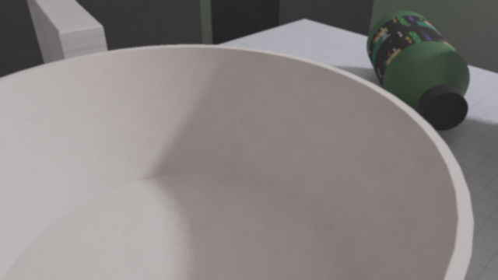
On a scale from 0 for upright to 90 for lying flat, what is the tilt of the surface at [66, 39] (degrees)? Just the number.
0
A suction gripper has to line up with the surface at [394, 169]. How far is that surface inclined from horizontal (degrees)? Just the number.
77
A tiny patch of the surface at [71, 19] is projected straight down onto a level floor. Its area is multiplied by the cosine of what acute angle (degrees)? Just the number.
0
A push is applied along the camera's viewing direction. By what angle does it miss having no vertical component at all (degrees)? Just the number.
32
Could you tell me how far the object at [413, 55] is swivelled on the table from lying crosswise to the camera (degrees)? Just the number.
86
